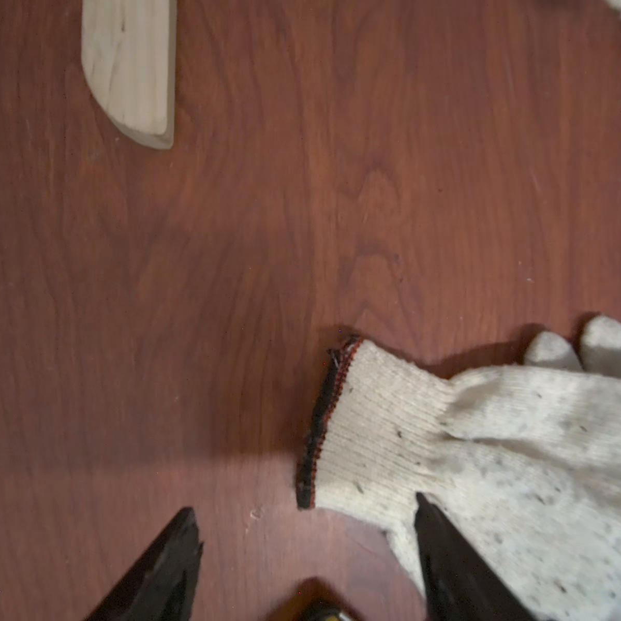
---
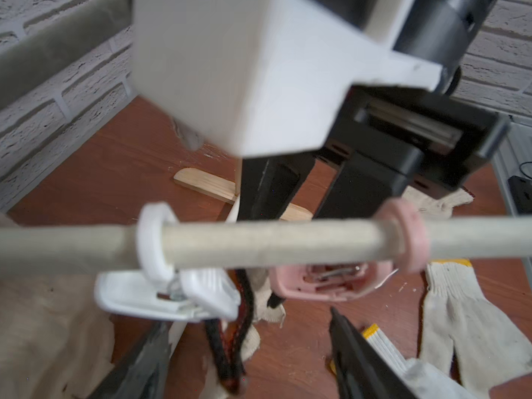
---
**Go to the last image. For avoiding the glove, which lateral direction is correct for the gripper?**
Left.

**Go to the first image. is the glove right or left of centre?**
Right.

